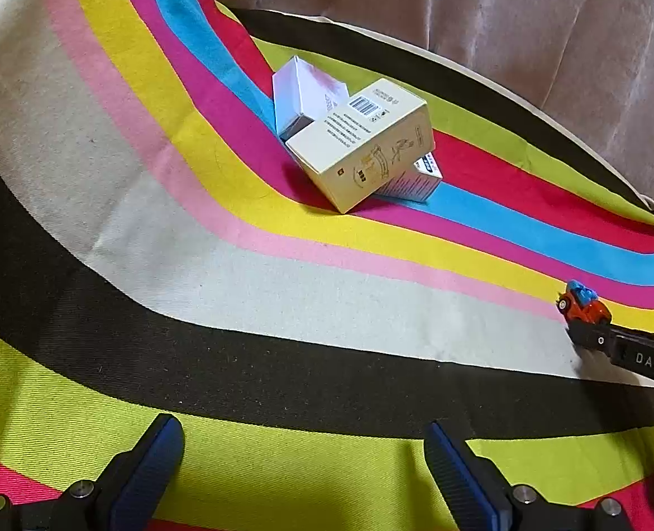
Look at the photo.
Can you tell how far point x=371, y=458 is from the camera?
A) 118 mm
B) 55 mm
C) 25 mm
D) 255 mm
A
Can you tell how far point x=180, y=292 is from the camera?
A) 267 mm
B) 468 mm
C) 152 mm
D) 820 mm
C
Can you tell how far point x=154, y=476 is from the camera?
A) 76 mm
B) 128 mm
A
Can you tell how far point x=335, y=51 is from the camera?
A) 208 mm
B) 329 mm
B
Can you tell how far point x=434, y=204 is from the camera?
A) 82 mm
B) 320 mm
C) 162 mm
B
